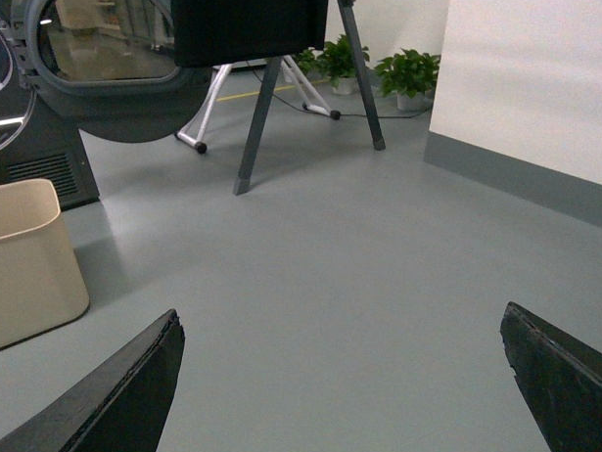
(1) For this image, determine the depth of pixel (x=568, y=396). [mm]
Solution: 77 mm
(2) the depth at pixel (x=40, y=328)? [mm]
Solution: 813 mm
(3) Pixel (x=26, y=19) further away than pixel (x=162, y=410)?
Solution: Yes
(4) I'd like the distance from the camera to pixel (x=134, y=370). [mm]
Solution: 76 mm
(5) I need the actual distance from pixel (x=40, y=328) to pixel (x=134, y=370), not the on-screen one. [mm]
Solution: 920 mm
